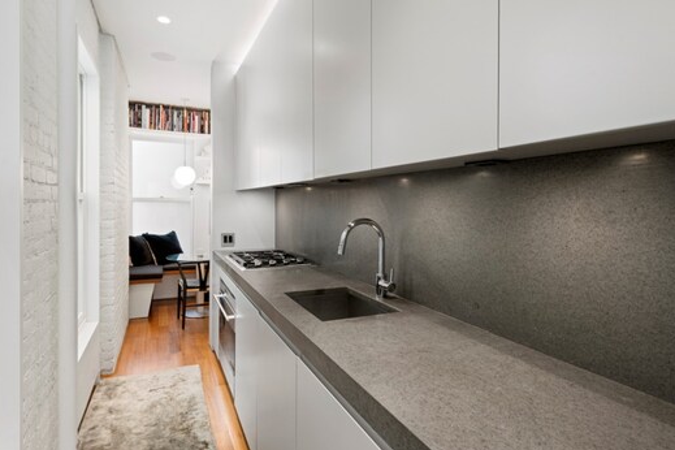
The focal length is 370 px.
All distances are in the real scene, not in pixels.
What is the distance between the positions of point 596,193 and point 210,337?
3.70 meters

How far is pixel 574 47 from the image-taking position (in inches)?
27.2

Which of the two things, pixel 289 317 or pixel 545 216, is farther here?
pixel 289 317

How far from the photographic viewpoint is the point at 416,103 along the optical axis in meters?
1.10

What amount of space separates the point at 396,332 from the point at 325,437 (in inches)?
14.8

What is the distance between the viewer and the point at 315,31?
1.78 m

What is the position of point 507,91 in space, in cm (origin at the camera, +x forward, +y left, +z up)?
(82, -37, 29)

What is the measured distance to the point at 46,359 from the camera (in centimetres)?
138

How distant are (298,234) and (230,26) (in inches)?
69.2

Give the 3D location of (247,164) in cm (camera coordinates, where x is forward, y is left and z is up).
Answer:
(312, 76, 51)

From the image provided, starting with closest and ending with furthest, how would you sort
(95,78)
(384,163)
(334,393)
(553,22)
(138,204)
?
(553,22)
(334,393)
(384,163)
(95,78)
(138,204)

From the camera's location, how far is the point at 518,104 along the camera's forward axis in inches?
31.4

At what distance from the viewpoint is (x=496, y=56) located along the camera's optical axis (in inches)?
33.2

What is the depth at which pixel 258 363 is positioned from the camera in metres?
1.80

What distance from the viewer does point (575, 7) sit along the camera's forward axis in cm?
69

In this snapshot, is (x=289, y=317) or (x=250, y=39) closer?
(x=289, y=317)

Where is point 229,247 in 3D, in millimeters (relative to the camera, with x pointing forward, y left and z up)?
(3573, 1043, -216)

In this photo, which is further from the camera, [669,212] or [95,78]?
[95,78]

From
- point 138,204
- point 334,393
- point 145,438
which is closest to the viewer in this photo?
point 334,393

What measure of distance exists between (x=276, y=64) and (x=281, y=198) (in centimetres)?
139

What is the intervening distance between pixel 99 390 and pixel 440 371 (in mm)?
2926

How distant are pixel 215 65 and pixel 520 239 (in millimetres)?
3413

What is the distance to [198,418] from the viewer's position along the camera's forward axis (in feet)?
8.16
